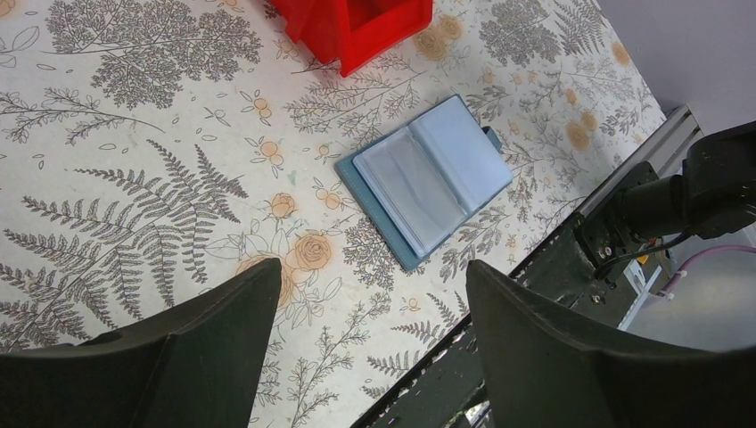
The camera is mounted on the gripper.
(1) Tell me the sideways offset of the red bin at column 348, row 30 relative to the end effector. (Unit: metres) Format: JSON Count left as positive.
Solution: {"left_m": 0.021}
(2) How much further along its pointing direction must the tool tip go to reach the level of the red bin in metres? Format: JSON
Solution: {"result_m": 0.200}
